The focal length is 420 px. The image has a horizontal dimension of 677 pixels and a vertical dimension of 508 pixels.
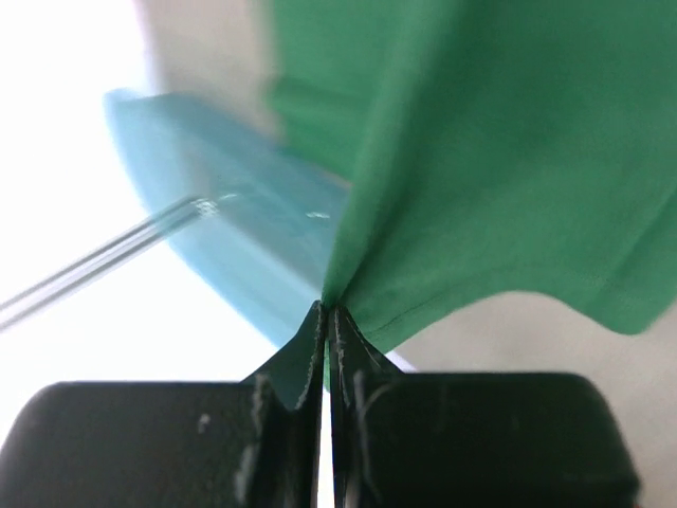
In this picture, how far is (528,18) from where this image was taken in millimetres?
180

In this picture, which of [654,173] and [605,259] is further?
[605,259]

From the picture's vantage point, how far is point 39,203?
1.541ft

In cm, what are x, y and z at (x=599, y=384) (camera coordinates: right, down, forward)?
(17.8, 8.8, 28.2)

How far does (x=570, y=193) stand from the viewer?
21.1 centimetres

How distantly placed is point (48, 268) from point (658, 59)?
2.017ft

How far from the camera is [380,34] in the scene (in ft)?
0.81

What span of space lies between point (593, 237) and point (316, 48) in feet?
0.70

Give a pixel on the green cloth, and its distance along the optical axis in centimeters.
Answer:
(497,180), 22.9 centimeters

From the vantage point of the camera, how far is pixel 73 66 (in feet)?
1.39

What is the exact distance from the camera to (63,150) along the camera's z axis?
45.9cm

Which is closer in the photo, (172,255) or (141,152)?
(141,152)

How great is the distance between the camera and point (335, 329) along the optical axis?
11.3 cm

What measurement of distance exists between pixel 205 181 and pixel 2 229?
0.751 ft

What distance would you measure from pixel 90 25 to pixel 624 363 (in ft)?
1.80

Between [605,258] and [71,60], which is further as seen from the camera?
[71,60]

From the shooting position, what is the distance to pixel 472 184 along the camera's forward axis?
0.765 feet

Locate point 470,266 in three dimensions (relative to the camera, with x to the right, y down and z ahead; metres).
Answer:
(0.079, 0.006, 0.251)
